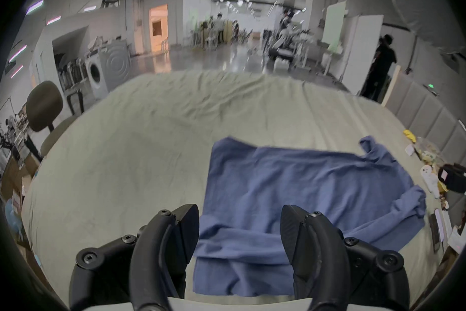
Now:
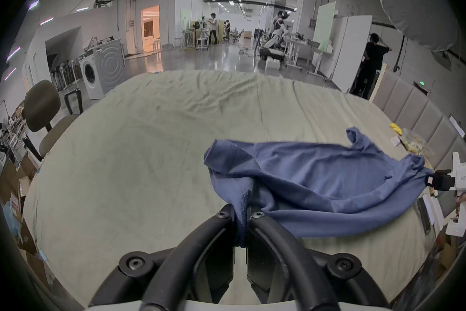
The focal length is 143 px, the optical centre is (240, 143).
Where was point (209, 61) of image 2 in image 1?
[218, 61]
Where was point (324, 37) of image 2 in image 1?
[334, 38]
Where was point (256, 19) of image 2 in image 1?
[265, 19]
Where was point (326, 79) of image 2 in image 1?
[336, 80]
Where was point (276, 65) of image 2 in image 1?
[285, 66]
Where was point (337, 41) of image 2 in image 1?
[347, 42]
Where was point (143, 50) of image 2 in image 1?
[151, 49]
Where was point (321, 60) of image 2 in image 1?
[331, 61]
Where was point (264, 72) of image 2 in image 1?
[272, 73]
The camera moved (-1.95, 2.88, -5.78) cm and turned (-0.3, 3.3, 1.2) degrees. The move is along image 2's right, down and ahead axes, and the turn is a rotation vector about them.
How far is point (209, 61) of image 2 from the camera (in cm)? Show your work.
Same point in image 1: (218, 61)
Lens distortion: too large to triangulate
Estimated depth ≈ 330.1 cm
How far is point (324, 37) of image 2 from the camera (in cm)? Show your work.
Same point in image 1: (334, 38)
Lens distortion: too large to triangulate
Estimated depth ≈ 257.8 cm
